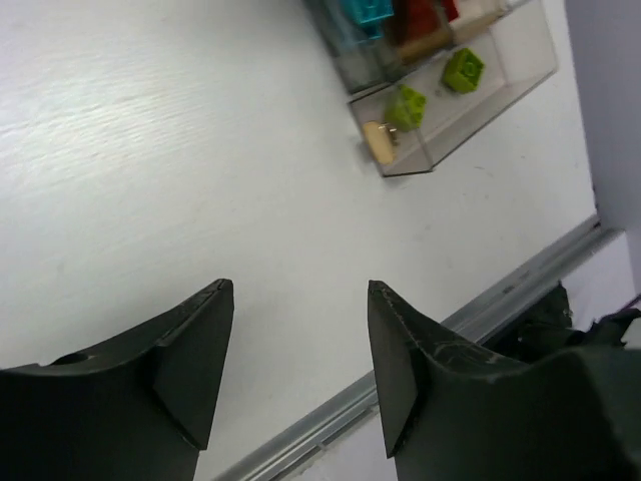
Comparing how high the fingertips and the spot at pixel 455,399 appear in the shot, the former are higher.
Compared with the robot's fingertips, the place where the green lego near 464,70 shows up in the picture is higher.
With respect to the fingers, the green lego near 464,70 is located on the right.
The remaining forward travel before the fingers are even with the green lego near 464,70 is 12.1 in.
